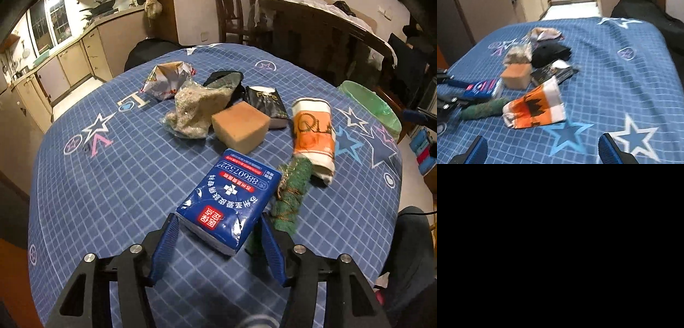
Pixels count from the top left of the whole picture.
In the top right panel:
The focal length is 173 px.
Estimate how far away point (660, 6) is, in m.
1.097
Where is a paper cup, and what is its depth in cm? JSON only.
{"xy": [536, 105], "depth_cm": 24.1}
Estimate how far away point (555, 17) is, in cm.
229.1
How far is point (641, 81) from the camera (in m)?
0.254
